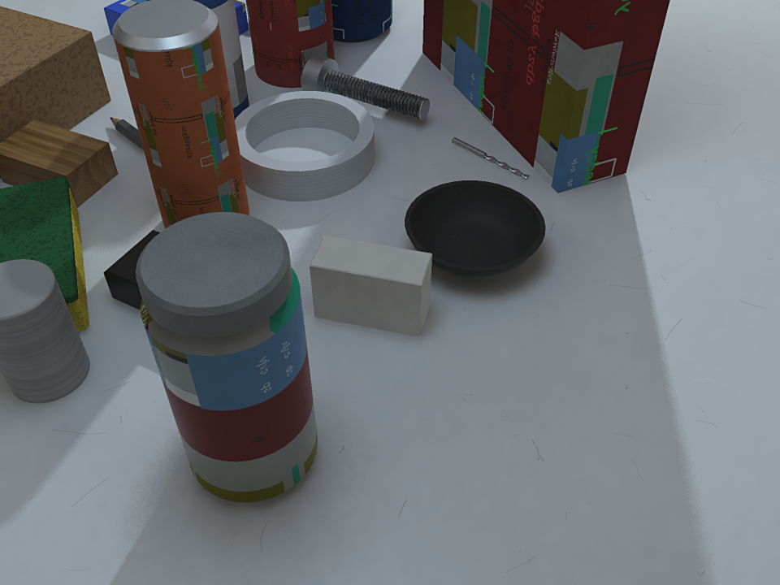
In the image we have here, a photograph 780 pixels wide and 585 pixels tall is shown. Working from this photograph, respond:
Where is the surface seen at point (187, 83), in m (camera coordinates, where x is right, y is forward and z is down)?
(-0.103, 0.401, -0.106)

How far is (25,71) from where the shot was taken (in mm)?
517

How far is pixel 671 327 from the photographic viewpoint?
1.410 ft

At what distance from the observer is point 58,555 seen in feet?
1.108

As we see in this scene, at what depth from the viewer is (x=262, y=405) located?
0.305 metres

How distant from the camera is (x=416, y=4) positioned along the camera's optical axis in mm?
710

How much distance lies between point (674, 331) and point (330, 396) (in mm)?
189

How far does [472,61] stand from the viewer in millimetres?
569

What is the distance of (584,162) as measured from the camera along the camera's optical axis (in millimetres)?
504

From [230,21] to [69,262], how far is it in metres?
0.202

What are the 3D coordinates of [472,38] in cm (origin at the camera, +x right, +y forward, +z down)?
(5.8, 55.9, -18.0)

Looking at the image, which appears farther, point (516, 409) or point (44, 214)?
point (44, 214)

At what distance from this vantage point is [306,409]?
335mm

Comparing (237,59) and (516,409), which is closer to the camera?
(516,409)

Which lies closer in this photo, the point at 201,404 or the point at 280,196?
the point at 201,404

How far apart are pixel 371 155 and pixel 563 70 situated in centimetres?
13.5

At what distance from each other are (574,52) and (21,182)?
1.173 ft
